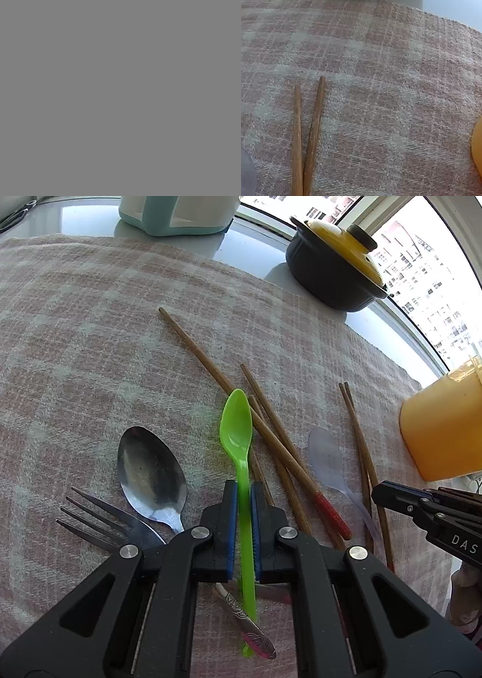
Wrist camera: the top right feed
The point at x=436, y=26 sits deeper in the scene than the red-ended chopstick at pixel x=296, y=154, by 76 millimeters.
The point at x=248, y=29 sits deeper in the scene than the point at x=400, y=81, by 31 millimeters.
The point at x=243, y=26 sits deeper in the scene than the point at x=292, y=108, by 50 millimeters.
Going straight from the point at x=243, y=26 to the red-ended chopstick at pixel x=296, y=154 covers 151 millimeters.
Between the point at x=292, y=108 and the point at x=401, y=52, the distance is 98 millimeters.
In camera coordinates, the point at x=401, y=52 has a depth of 188 millimeters.
